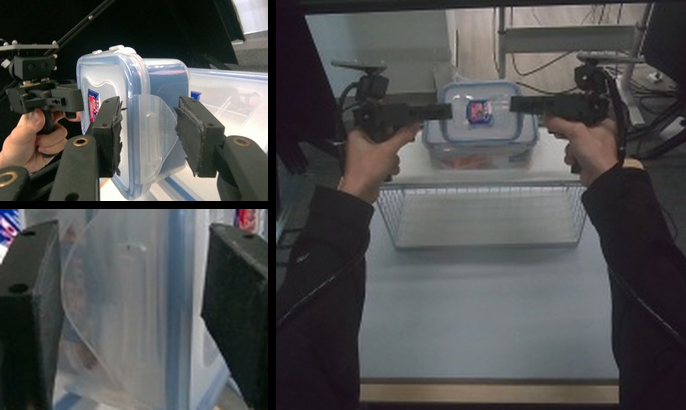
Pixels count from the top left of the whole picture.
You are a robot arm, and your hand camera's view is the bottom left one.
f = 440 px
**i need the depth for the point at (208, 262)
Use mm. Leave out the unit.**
116

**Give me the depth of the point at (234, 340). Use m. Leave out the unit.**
0.099

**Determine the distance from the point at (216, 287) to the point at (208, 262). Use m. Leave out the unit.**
0.010

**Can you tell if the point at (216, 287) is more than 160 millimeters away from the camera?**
no

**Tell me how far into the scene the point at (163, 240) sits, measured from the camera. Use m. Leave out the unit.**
0.117

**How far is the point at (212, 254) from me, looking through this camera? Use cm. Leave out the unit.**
11.3

